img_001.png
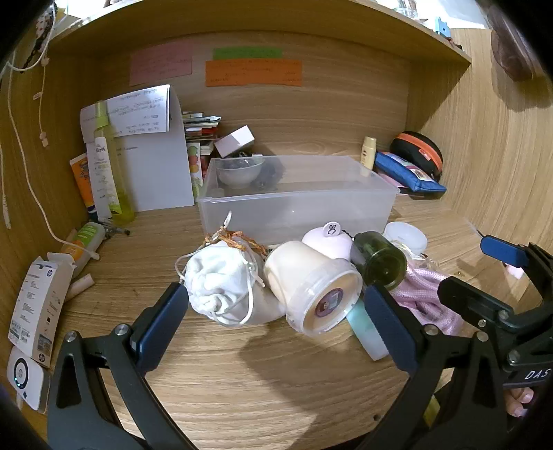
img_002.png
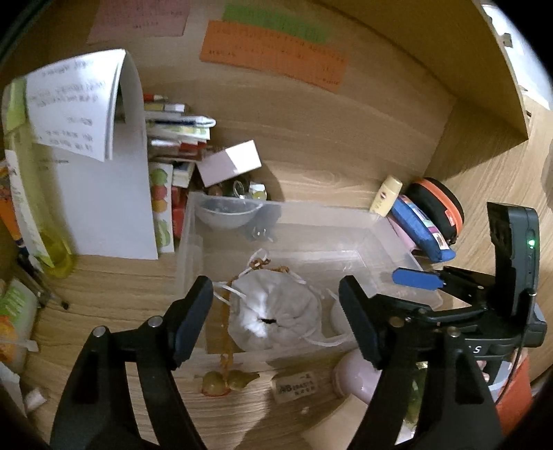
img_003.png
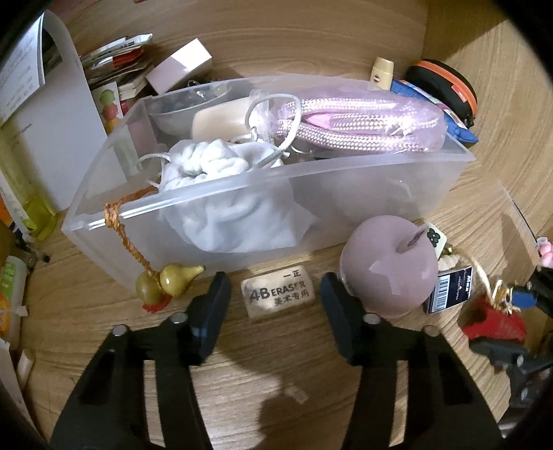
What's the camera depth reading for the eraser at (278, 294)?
4.5 inches
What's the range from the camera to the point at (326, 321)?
4.4 inches
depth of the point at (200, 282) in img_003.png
5.0 inches
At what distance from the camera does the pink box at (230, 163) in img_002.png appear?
9.2 inches
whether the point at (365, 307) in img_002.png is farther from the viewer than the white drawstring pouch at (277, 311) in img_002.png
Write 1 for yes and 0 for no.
0
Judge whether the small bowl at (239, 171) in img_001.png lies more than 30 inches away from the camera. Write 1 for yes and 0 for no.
0
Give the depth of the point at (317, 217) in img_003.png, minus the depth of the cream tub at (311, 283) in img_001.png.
-1.2 inches
